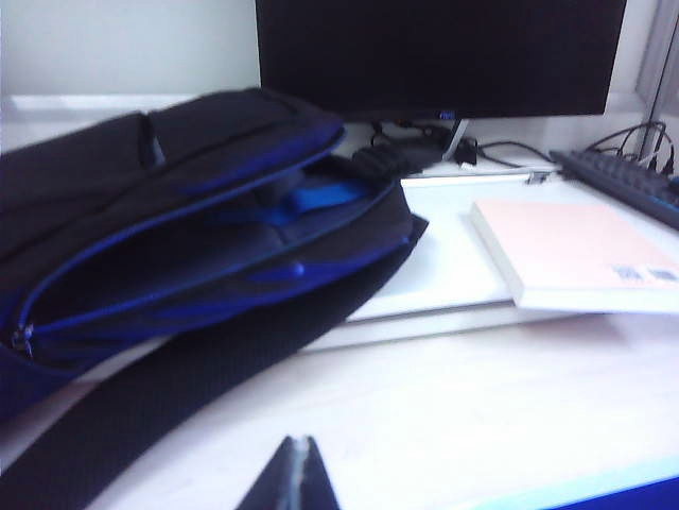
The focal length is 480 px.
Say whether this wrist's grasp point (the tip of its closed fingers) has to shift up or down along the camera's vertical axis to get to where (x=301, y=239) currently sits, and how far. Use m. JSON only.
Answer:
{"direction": "up", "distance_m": 0.049}

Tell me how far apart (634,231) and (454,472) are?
0.349 metres

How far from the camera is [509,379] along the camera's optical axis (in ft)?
1.324

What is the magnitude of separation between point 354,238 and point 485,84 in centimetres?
46.1

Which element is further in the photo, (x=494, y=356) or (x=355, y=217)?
(x=494, y=356)

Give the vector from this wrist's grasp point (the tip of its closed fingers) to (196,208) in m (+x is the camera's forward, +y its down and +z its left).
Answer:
(0.182, -0.065, 0.078)

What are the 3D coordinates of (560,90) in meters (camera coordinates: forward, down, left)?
(0.722, -0.247, -0.316)

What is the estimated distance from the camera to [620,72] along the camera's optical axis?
0.882 m

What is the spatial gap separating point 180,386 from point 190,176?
0.151 metres

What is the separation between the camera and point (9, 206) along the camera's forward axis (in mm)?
320

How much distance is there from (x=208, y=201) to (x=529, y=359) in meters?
0.311

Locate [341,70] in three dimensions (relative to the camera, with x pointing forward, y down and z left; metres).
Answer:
(0.643, -0.247, 0.010)

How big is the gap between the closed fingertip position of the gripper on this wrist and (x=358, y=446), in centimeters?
25.7

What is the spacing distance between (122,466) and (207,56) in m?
0.583

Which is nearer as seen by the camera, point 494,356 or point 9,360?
point 9,360

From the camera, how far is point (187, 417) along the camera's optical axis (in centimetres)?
33.6

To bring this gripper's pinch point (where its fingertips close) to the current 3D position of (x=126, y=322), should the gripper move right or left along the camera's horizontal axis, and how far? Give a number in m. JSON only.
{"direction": "left", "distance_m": 0.122}

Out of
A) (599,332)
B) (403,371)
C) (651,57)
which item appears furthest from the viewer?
(651,57)

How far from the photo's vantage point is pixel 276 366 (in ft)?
1.334

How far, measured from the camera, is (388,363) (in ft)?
1.367

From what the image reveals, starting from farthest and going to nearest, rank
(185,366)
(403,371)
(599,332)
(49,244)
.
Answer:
(599,332)
(403,371)
(185,366)
(49,244)

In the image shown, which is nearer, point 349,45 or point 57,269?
point 57,269

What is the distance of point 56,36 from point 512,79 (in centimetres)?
63.1

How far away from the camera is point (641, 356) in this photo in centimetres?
43.9

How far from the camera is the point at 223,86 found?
724 millimetres

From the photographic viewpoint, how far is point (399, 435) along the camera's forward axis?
345 millimetres

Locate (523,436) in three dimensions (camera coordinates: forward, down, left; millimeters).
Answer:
(349, 130, -126)
